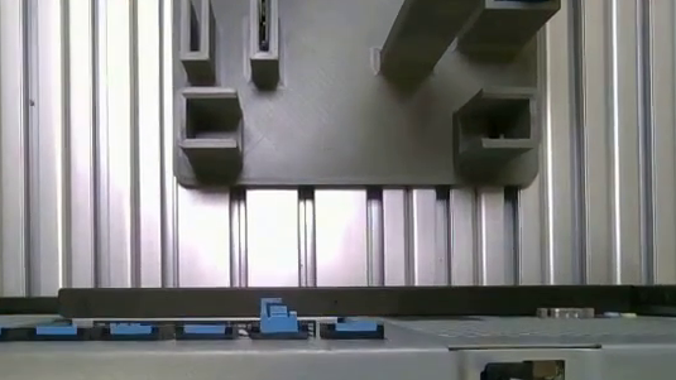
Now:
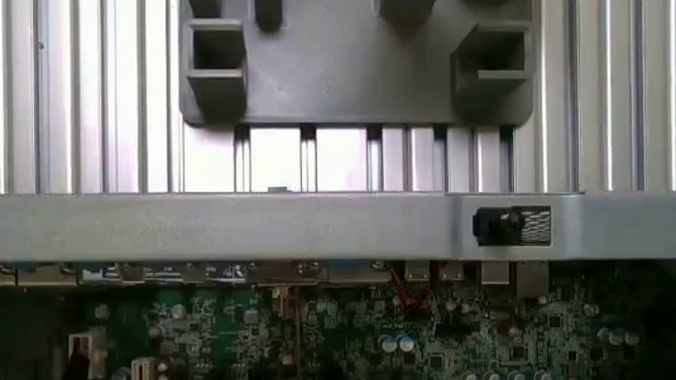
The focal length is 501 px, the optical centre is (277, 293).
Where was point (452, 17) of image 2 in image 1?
[455, 75]
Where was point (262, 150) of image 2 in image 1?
[258, 212]
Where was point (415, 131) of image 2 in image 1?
[416, 192]
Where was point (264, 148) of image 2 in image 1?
[261, 209]
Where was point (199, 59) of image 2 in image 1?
[192, 126]
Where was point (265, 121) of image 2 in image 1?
[262, 183]
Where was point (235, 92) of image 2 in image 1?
[230, 158]
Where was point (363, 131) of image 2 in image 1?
[362, 192]
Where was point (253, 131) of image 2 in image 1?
[249, 193]
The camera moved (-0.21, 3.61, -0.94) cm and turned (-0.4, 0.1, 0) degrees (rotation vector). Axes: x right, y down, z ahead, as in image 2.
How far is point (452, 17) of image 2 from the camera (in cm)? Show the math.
In image 1: (455, 75)
Lens distortion: small
With the camera's turn undone = (455, 75) rotated by (0.4, -0.1, 0) degrees = (455, 71)
Disparity in y = 71 - 17 = 54 px
Pixels from centre = 71 - 293 = -222 px
Depth = (focal length * move down - pixels from centre * move ahead) / disparity = (501 * 3.61 - (-222) * (-0.94)) / 54 = (1808.61 - 208.68) / 54 = 1599.93 / 54 = 29.6 cm
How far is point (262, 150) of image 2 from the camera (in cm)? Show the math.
In image 1: (258, 212)
Lens distortion: small
With the camera's turn undone = (258, 212) rotated by (0.4, -0.1, 0) degrees = (257, 208)
Disparity in y = 208 - 150 = 58 px
Pixels from centre = 208 - 293 = -85 px
Depth = (focal length * move down - pixels from centre * move ahead) / disparity = (501 * 3.61 - (-85) * (-0.94)) / 58 = (1808.61 - 79.9) / 58 = 1728.71 / 58 = 29.8 cm
